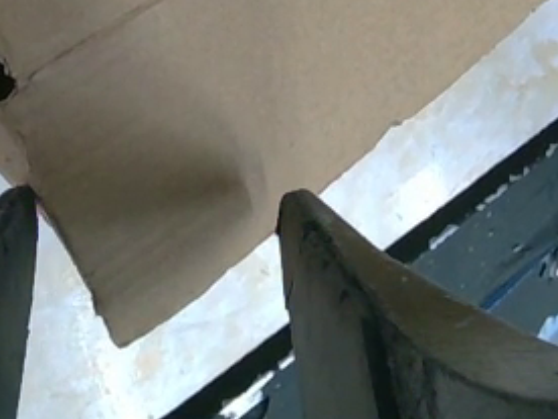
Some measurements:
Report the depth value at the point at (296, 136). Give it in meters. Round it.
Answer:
roughly 0.16 m
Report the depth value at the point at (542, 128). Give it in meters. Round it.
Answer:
roughly 0.43 m
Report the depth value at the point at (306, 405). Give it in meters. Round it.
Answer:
roughly 0.13 m
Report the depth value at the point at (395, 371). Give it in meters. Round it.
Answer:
roughly 0.08 m
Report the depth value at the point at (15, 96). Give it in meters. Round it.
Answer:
roughly 0.11 m
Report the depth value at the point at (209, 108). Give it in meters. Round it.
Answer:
roughly 0.14 m
